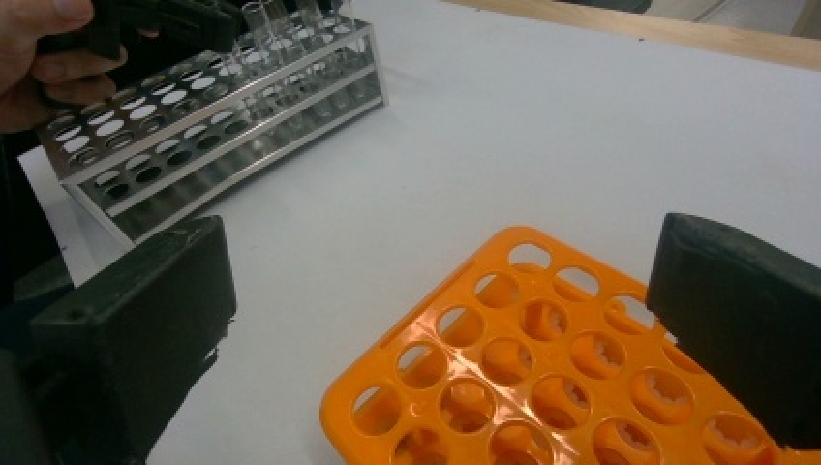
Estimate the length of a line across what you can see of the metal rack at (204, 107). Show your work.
Physical span ~ 23.9 cm
Edge pixels: (76, 190), (369, 23)
Span in pixels = sqrt((369 - 76)**2 + (190 - 23)**2) = 337 px
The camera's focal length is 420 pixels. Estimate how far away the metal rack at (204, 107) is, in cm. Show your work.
Depth = focal length * physical span / span in pixels = 420 * 23.9 / 337 = 29.8 cm
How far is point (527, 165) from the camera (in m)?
0.299
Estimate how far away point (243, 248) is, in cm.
28.7
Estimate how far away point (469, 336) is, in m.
0.167
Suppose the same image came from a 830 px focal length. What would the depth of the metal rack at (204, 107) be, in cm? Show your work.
Depth = focal length * physical span / span in pixels = 830 * 23.9 / 337 = 58.9 cm
